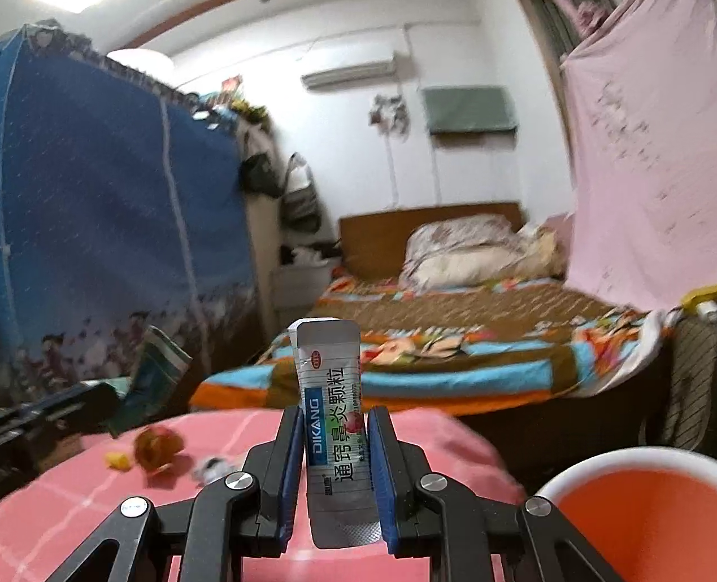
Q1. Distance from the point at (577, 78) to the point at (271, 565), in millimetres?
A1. 2067 mm

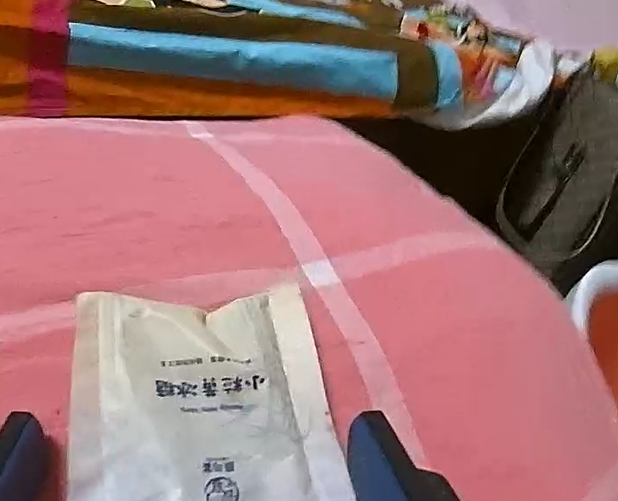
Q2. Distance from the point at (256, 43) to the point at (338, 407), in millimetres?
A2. 505 mm

